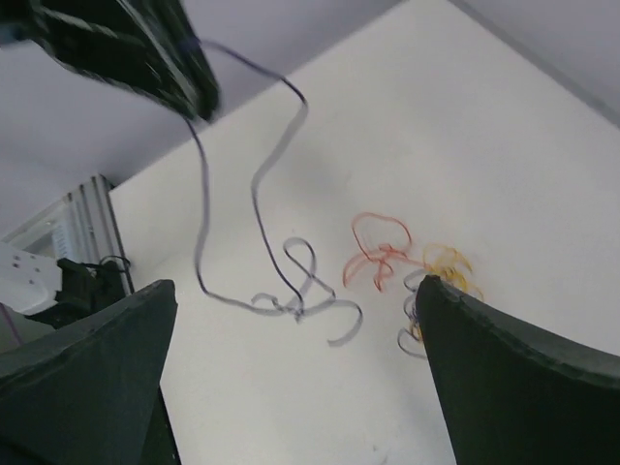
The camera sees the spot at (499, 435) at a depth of 9.0 cm.
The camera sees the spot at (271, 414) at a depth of 52.2 cm.
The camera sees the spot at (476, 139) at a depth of 60.0 cm.
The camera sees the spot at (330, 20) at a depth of 78.8 cm.
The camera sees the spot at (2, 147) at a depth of 69.2 cm.
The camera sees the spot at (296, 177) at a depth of 66.7 cm.
